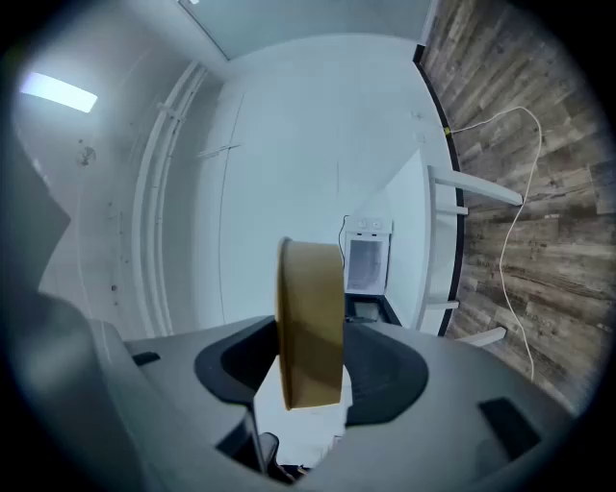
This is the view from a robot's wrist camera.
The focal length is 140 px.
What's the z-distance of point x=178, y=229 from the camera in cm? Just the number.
164.5
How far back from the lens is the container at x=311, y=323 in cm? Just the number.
9.3
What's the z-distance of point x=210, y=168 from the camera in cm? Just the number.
146.4
